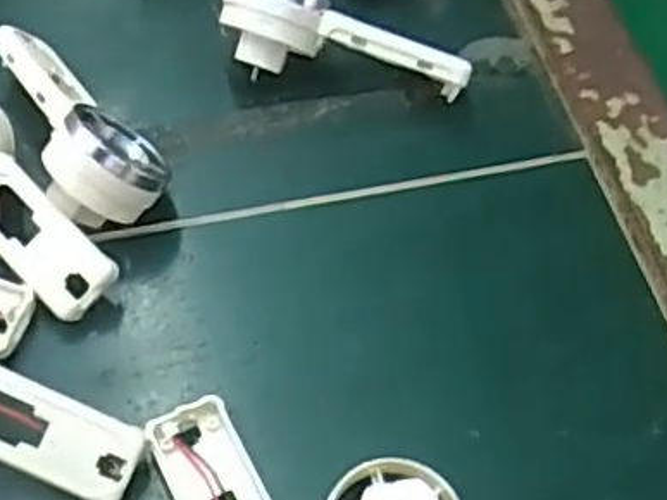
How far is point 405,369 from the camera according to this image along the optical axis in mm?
317

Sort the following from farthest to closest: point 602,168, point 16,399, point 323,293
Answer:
point 602,168, point 323,293, point 16,399

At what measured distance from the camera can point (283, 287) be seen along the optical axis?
33.1 cm

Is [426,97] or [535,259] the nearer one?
[535,259]

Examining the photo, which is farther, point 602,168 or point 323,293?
point 602,168

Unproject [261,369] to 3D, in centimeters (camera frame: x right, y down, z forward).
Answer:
(-2.3, 3.8, 31.4)

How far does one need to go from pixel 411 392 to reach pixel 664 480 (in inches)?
3.12

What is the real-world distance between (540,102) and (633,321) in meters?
0.094

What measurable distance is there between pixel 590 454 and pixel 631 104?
142 millimetres

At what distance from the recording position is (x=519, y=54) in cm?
39.0

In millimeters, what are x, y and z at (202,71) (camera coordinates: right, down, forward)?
(-51, -69, 380)

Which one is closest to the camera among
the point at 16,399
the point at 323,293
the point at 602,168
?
the point at 16,399

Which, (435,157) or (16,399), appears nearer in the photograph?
(16,399)

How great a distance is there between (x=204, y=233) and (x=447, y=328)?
0.292 feet

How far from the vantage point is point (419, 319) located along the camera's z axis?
0.327 meters

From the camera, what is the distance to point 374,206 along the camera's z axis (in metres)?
0.351

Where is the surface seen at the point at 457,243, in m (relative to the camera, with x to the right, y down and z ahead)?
(0.042, -0.002, 0.344)

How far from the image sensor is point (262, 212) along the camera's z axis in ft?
1.130

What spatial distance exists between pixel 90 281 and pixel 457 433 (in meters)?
0.123

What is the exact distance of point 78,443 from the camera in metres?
0.276

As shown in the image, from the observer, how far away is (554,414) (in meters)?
0.312

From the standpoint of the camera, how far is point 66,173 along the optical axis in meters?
0.315

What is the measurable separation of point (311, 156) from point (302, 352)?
0.252 feet
